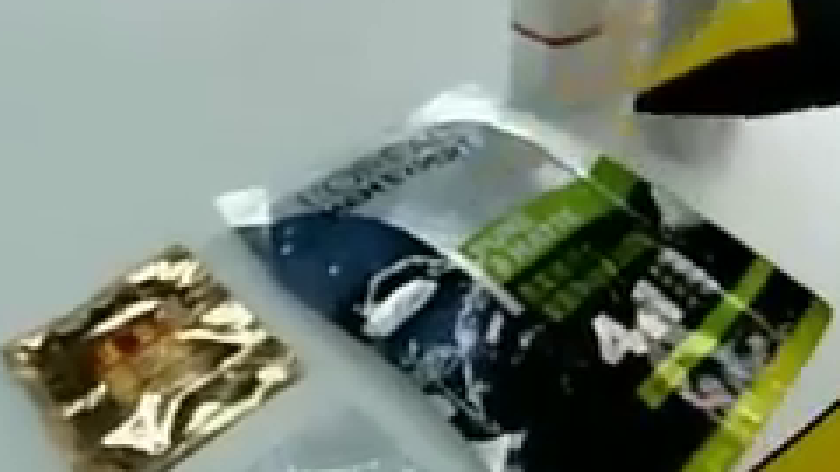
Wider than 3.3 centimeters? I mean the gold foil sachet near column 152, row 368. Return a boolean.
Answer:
true
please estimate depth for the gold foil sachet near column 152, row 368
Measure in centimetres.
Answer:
19.3
